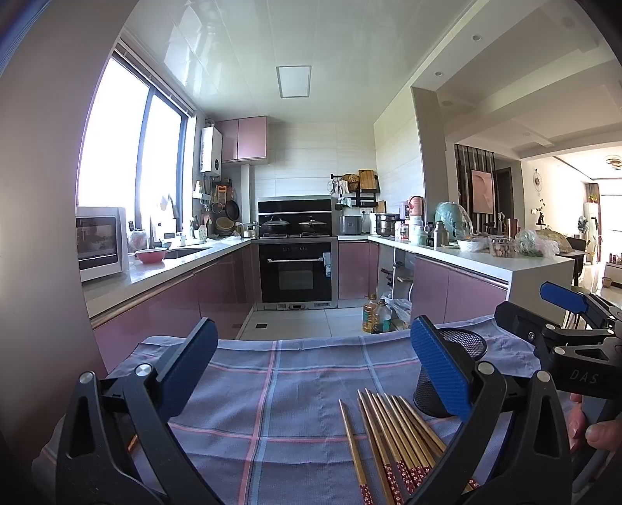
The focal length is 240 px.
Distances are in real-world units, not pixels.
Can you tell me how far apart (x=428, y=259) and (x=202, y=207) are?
7.238 feet

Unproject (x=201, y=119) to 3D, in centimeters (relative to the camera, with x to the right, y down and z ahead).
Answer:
(-127.0, -150.0, 221.1)

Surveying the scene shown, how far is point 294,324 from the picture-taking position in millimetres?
2214

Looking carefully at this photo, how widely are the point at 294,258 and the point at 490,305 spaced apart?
1998mm

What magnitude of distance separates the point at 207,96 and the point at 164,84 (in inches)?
23.77

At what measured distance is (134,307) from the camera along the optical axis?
0.576m

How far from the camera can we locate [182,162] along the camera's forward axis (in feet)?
6.925

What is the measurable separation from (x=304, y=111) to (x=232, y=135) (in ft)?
3.053

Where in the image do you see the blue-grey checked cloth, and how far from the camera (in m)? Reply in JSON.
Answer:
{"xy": [271, 381], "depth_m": 0.331}

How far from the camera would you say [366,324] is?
6.547 feet

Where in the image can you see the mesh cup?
[471, 340]

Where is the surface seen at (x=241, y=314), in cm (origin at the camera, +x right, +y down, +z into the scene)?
(-64.0, 56.3, 201.5)

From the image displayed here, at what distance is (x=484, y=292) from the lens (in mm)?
762

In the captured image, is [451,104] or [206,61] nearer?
[206,61]

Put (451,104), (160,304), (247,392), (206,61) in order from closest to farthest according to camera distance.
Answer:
(247,392), (160,304), (206,61), (451,104)

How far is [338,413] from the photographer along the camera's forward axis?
0.259 meters

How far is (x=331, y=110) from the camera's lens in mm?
2488

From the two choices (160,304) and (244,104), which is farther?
(244,104)

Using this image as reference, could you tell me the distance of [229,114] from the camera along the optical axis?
2.415 m
